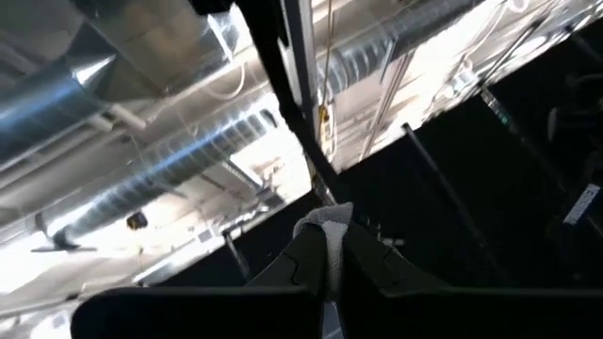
Question: Work out how far the spot at pixel (264, 138) is from the camera's viewpoint. Give it in cm.
Answer: About 284 cm from the camera.

Question: depth of the spot at pixel (467, 262)
Give it in cm.
Answer: Estimated at 129 cm.

Question: how far away is the spot at pixel (529, 182) from the spot at pixel (412, 155)
Give it in cm.
Answer: They're about 52 cm apart.

Question: What's the camera depth reading for the spot at pixel (55, 198) (cm)?
Answer: 246 cm from the camera.

Question: Work out which of the spot at pixel (316, 263) and the spot at pixel (537, 232) is closer to the camera.
Answer: That would be the spot at pixel (316, 263).

Question: Distance of the spot at pixel (412, 155) from camera < 100 cm?
Answer: Nope.

Question: From the spot at pixel (264, 138), how far is the spot at pixel (467, 262) (cm)?
Answer: I'd say 201 cm.

Question: What's the distance to the spot at pixel (529, 182) from the camera position (cm)?
Answer: 137 cm, roughly.

